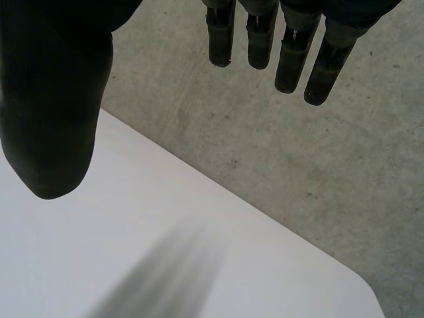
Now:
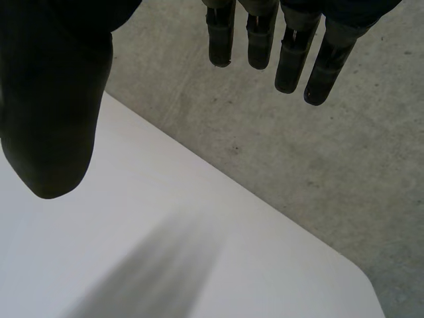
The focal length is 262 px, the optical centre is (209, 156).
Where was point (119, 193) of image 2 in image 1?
[121, 212]
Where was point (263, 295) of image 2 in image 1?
[266, 310]
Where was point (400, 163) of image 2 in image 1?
[396, 172]
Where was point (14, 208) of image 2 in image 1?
[20, 233]
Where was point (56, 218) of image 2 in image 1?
[61, 241]
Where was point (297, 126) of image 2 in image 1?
[293, 139]
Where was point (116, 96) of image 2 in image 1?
[115, 113]
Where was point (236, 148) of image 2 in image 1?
[235, 162]
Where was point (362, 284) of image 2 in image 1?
[364, 294]
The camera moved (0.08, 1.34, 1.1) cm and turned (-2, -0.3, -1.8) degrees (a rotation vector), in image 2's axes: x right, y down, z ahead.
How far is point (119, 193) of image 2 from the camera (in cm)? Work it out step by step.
Same point in image 1: (121, 212)
Lens distortion: small
Corrected for the turn = (121, 212) rotated by (2, 0.3, 1.8) degrees = (122, 200)
Disparity in y = 200 - 193 = 7 px, too small to triangulate
Depth by eye ≈ 42.2 cm
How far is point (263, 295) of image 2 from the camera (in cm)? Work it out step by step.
Same point in image 1: (266, 310)
Lens distortion: small
Corrected for the turn = (266, 310) rotated by (2, 0.3, 1.8) degrees = (262, 300)
Disparity in y = 300 - 295 = 5 px, too small to triangulate
Depth by eye ≈ 37.9 cm
